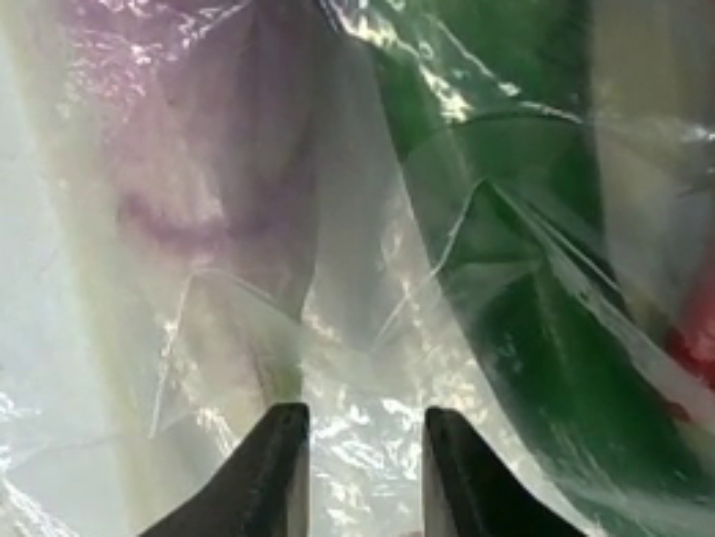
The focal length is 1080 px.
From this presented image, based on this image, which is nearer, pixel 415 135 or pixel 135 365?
pixel 415 135

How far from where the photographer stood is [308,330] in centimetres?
16.4

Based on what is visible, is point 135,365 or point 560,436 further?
point 135,365

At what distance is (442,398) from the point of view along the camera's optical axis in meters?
0.171

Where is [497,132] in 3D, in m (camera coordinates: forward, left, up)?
(0.132, -0.017, 0.017)

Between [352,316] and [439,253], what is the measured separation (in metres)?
0.025

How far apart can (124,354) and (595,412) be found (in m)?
0.098

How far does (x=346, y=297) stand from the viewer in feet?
0.536

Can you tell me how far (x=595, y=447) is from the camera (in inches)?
5.61

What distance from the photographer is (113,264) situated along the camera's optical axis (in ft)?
0.645

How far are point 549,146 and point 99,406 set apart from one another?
11.6cm

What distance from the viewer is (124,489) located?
213mm

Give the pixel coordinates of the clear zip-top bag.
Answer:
(9, 283)

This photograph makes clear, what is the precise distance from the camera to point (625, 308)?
134mm

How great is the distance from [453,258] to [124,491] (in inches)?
4.06

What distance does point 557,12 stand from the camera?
0.126 metres

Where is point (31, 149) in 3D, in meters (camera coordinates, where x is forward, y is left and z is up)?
(0.197, 0.060, 0.022)

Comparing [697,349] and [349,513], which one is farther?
[349,513]
